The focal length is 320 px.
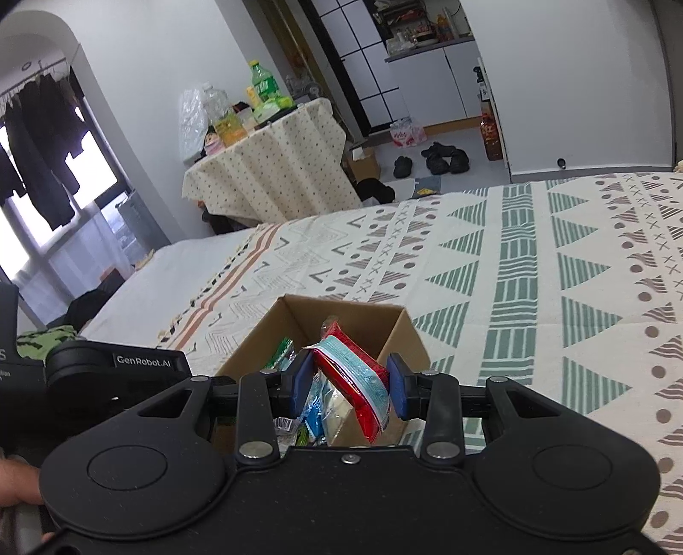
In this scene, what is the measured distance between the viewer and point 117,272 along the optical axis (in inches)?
85.75

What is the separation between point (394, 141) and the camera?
239.1 centimetres

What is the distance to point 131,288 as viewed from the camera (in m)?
1.025

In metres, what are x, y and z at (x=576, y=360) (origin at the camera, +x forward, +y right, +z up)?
(0.230, 0.205, -0.072)

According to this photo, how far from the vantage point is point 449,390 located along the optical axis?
8.3cm

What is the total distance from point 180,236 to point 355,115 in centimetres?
230.1

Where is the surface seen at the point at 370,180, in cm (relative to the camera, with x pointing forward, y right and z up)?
(164.6, 10.7, 53.6)

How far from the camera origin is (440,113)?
89.71 inches

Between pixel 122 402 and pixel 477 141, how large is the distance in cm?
229.7

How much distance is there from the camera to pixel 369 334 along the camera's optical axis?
28.2 cm

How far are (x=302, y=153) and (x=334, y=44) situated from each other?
256.5cm

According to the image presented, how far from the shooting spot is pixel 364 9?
2152mm

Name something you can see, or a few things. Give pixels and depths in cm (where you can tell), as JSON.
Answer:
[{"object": "open cardboard box", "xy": [342, 312], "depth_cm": 28.7}, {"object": "pale blue band", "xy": [359, 380]}]

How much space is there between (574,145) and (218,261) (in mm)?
1476

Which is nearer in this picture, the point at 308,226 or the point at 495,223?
the point at 495,223

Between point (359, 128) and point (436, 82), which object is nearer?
point (436, 82)

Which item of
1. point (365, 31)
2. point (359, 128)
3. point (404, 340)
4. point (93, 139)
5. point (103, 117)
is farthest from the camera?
point (359, 128)

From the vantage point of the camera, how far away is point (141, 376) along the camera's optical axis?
12.8 centimetres
